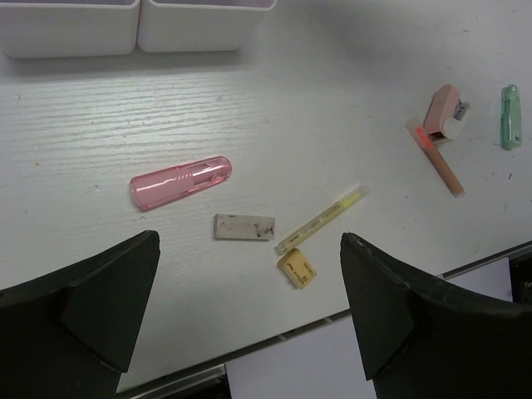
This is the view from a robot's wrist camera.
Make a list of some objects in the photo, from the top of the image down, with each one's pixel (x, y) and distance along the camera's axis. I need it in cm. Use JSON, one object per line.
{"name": "white plastic bin", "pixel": [164, 25], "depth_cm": 22.7}
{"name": "white plastic bin", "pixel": [29, 28], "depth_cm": 19.9}
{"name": "pink stapler", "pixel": [446, 117], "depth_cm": 36.6}
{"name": "orange highlighter", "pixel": [414, 126], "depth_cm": 37.2}
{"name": "yellow highlighter", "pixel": [361, 191], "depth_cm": 34.9}
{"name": "white eraser", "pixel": [226, 226], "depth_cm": 28.2}
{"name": "small yellow eraser", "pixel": [294, 263], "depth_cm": 30.5}

